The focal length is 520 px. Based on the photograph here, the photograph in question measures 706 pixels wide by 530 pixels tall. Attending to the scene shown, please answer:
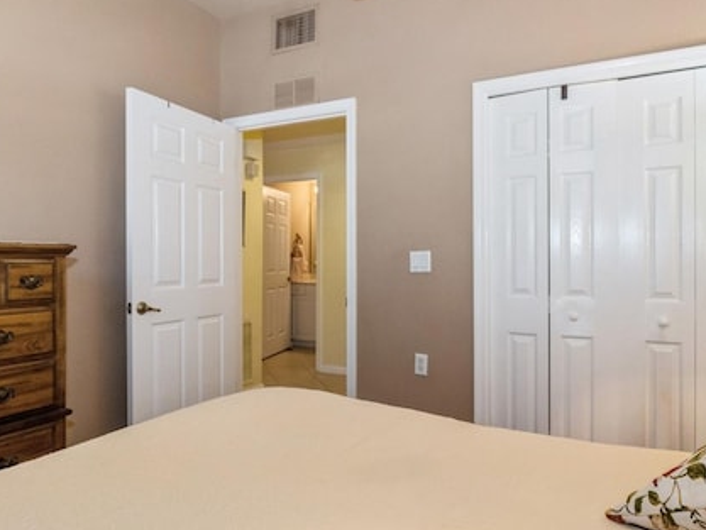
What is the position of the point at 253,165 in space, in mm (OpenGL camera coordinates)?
(-861, 863, -4522)

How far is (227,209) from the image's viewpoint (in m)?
3.28

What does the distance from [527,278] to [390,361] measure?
89cm

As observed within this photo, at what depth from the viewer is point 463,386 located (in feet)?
9.08

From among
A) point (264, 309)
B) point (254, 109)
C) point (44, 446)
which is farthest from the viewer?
point (264, 309)

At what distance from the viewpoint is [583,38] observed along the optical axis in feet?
8.22

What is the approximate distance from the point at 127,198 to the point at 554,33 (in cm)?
229

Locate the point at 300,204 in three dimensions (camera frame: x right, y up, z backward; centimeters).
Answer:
(-74, 87, -745)

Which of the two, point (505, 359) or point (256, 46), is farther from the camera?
point (256, 46)

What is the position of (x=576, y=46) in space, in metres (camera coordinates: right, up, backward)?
(1.09, 1.06, -2.52)

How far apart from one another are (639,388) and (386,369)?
1277 mm

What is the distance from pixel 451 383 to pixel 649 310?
103 cm

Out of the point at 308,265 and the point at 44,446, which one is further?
the point at 308,265

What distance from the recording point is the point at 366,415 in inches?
59.9

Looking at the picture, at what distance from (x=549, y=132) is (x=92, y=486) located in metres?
2.42

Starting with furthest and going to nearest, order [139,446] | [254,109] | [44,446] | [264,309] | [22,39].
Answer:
[264,309]
[254,109]
[22,39]
[44,446]
[139,446]

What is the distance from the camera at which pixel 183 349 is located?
2.96m

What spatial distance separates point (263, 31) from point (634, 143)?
234cm

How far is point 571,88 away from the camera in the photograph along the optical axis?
2.54 meters

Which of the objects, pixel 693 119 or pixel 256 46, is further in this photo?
pixel 256 46

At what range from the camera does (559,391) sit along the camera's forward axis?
101 inches

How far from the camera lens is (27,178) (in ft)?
8.05

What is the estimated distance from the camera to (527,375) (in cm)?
265
